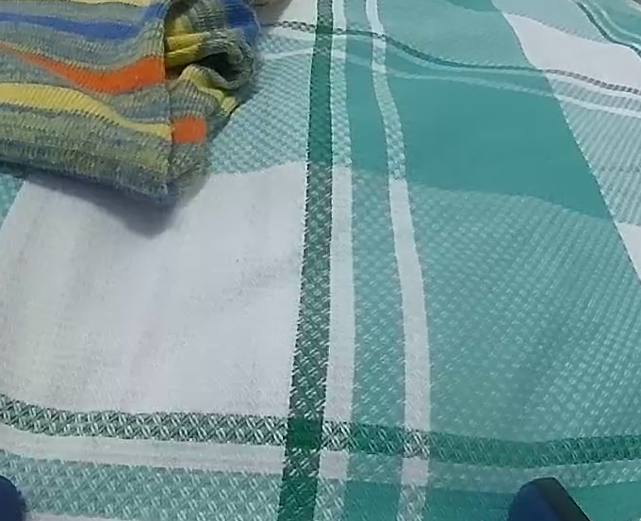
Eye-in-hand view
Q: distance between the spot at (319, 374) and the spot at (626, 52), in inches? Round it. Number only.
12
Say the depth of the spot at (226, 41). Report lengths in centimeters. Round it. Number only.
18
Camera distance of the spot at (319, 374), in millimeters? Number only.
107
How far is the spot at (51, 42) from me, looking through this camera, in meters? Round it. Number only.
0.16
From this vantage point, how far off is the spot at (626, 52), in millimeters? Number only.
290
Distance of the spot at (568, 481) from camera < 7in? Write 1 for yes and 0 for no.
1
